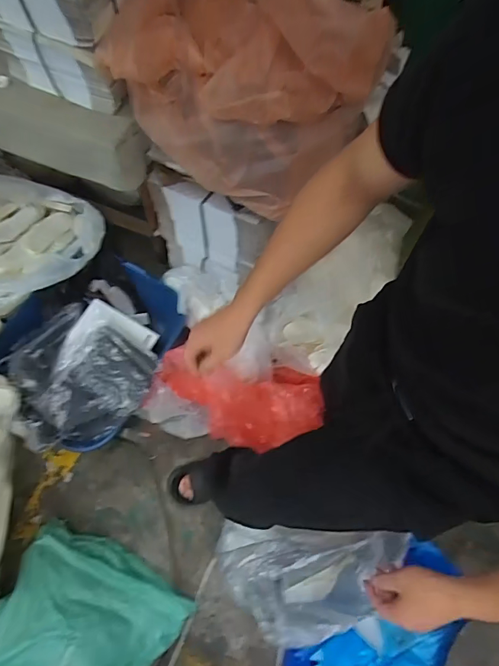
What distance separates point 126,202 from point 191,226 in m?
0.581

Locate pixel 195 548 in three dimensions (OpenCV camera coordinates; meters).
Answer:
(-0.169, 0.664, 1.308)

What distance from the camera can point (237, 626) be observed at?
4.057 ft

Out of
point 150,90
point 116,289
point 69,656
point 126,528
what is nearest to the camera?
point 150,90

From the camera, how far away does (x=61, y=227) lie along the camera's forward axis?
146.8cm

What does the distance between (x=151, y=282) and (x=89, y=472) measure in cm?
66.5

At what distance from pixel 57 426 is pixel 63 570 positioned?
1.230 ft

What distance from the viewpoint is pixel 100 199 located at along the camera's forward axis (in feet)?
5.368

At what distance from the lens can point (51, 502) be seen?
130.5 cm

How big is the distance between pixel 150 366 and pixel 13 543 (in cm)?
69.9

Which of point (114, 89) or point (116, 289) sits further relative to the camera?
point (116, 289)

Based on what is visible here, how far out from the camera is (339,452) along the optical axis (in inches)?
25.19

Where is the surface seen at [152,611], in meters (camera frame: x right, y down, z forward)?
(-0.273, 0.774, 1.183)

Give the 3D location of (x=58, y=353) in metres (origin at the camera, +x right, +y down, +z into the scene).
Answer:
(-0.595, 0.061, 1.254)

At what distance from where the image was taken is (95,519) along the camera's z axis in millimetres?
1291

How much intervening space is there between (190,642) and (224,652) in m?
0.101

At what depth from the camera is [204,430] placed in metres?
1.408

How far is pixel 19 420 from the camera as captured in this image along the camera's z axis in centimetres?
113.9

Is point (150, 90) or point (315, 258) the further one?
point (150, 90)

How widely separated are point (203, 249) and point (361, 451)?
0.923 m

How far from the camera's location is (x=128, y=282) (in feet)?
4.864

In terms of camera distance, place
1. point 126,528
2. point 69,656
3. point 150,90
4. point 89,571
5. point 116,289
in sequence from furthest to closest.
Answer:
point 116,289 > point 126,528 > point 89,571 > point 69,656 > point 150,90

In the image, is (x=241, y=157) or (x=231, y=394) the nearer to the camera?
(x=241, y=157)
